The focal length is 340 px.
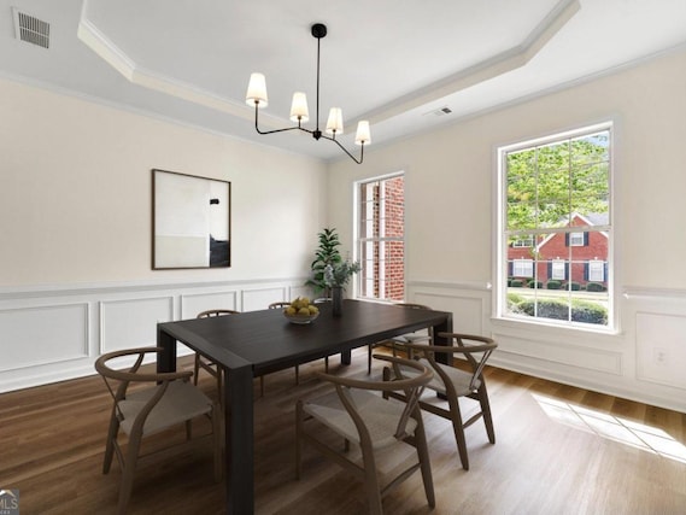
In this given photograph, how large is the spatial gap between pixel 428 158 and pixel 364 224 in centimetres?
145

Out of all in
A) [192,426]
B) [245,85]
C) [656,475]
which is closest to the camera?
[656,475]

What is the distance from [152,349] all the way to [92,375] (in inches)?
75.3

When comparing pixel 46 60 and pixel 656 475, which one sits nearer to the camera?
pixel 656 475

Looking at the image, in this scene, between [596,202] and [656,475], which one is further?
[596,202]

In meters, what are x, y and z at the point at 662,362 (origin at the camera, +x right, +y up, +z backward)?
(2.58, -0.85, -2.86)

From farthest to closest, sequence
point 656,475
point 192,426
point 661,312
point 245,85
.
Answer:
point 245,85, point 661,312, point 192,426, point 656,475

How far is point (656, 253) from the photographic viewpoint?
2890 mm

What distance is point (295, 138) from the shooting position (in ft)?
15.1

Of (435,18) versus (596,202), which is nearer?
(435,18)

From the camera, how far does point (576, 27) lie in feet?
8.18

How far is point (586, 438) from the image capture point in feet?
7.72

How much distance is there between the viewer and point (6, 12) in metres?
2.16

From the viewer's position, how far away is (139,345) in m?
3.64

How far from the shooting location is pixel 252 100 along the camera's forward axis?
7.32 feet

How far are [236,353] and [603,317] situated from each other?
3307 millimetres

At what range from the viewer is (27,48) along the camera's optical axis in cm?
253

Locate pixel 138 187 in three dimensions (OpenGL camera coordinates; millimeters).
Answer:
(-2281, 776, -3638)

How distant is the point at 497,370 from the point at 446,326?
1346 millimetres

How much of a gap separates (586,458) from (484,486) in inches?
30.6

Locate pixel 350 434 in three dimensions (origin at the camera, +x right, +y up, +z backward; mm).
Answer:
(30, -825, -1575)

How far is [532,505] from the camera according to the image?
5.63 feet

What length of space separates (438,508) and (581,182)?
3133 millimetres
